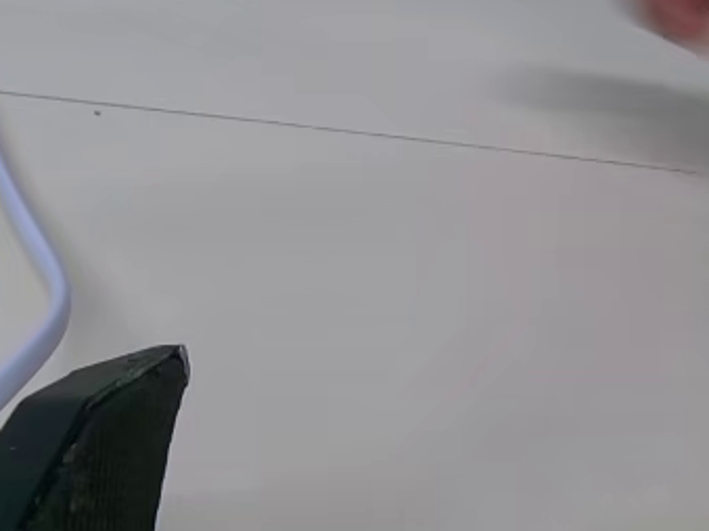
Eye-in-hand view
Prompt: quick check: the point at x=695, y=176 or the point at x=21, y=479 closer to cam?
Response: the point at x=21, y=479

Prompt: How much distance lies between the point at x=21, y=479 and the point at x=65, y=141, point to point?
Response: 164 mm

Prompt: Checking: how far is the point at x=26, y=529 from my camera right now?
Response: 62 mm

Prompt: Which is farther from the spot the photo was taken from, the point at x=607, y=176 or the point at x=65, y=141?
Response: the point at x=607, y=176

